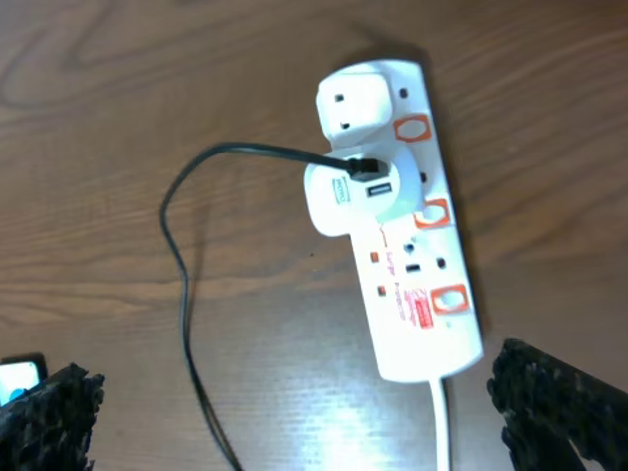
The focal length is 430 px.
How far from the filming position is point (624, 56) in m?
0.260

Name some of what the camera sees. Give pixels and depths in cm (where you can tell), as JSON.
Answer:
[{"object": "cable", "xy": [182, 262]}, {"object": "strip", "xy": [403, 236], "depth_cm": 27.4}]

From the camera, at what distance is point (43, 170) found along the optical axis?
404mm

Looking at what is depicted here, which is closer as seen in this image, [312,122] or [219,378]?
[312,122]

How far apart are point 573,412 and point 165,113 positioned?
0.355 m

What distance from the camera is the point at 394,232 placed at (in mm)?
276

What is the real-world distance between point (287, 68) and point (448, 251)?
7.01 inches

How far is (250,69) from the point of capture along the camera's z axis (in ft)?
1.080

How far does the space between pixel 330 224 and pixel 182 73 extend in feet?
0.651

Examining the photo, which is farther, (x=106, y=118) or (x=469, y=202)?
(x=106, y=118)

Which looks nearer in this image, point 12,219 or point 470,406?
point 470,406

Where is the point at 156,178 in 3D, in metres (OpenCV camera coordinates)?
(-0.139, -0.050, 0.362)

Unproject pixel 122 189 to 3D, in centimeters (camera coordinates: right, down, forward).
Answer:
(-17.6, -4.3, 37.4)

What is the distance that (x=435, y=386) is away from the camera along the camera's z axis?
11.52 inches

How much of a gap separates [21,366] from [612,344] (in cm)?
51.2

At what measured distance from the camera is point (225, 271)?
0.346 meters

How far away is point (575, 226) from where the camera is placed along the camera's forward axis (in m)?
0.272

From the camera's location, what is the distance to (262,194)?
33.2 cm
